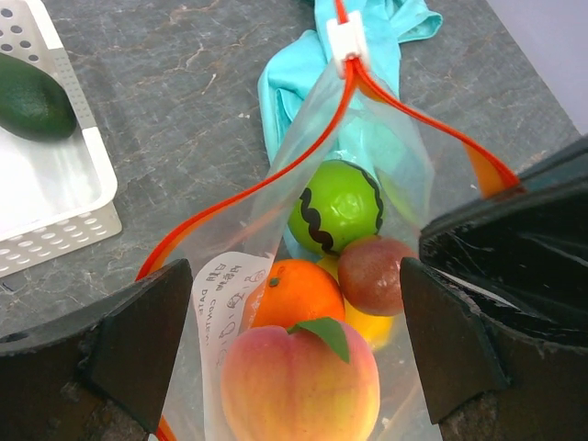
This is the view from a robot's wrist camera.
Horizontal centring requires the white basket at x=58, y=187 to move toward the right.
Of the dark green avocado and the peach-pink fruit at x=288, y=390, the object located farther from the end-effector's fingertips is the dark green avocado.
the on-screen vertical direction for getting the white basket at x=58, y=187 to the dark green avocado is up
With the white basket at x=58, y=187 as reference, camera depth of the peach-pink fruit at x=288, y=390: closer.
